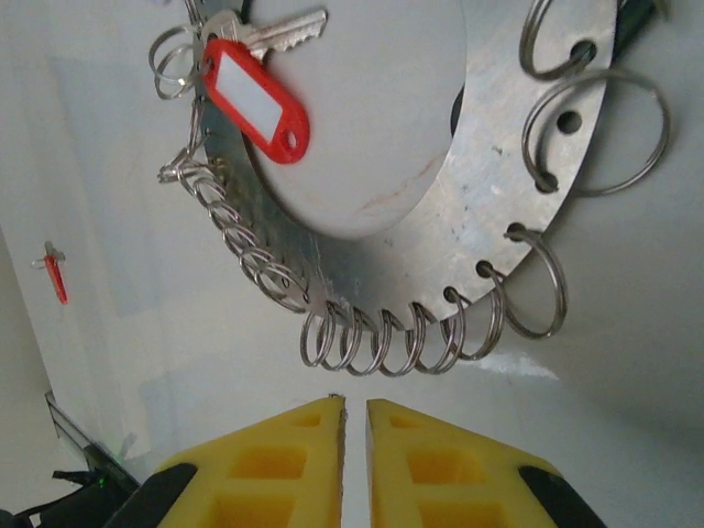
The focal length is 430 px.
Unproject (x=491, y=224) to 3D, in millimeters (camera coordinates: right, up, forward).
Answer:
(31, 9, 95)

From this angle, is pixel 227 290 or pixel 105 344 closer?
pixel 227 290

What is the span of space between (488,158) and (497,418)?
0.064 m

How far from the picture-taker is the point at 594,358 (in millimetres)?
89

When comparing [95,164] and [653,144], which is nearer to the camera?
[653,144]

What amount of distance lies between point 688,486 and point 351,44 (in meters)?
0.123

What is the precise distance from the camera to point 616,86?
0.247 feet

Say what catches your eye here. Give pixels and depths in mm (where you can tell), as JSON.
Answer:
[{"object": "keyring", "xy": [528, 165]}, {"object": "red-tagged key", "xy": [255, 101], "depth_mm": 133}]

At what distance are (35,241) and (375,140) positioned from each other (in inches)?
17.87

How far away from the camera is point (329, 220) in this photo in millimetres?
133

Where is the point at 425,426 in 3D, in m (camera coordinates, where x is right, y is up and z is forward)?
(0.013, -0.029, 0.077)

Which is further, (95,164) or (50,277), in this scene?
(50,277)

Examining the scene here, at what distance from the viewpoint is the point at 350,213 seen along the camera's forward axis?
0.415 ft

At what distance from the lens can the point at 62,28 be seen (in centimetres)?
24.5

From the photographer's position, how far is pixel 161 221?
0.710 feet

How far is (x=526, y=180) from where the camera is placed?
8.7 centimetres

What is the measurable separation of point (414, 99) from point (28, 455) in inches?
30.70

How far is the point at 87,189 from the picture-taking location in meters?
0.284
